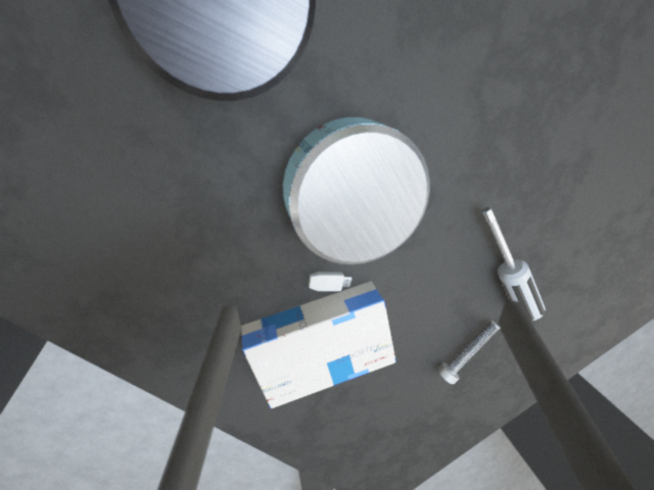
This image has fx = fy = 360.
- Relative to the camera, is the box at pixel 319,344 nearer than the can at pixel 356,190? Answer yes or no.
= No
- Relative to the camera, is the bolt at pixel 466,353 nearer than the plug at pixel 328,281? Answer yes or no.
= No
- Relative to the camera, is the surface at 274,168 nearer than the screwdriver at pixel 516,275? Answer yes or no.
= Yes
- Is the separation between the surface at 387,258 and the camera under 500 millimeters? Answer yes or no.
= Yes
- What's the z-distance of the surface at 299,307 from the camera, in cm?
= 26.9
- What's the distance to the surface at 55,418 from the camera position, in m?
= 1.359
